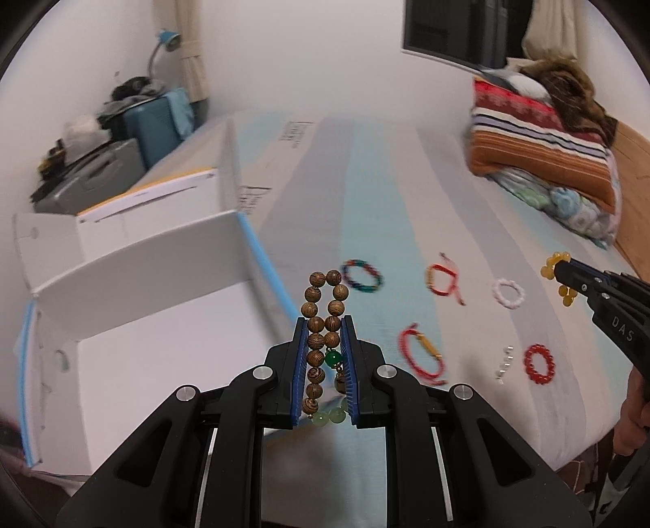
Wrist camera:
Given point column 373, row 277 and point column 321, row 389, return the one farther from the camera. Answer: point column 373, row 277
What depth does the camera see point column 294, row 94 at, in cm? Answer: 98.7
Give me the depth of point column 403, row 293. Answer in cm. Answer: 35.5
What's the depth to point column 230, row 104, in cm? Answer: 102.7
How far are point column 423, row 333 and point column 230, row 104 from each other, in cm? Answer: 132.2
Depth of point column 495, row 312 from the viewer, in cm? Answer: 33.0
distance from camera to point column 423, row 333, in cm? Answer: 30.6
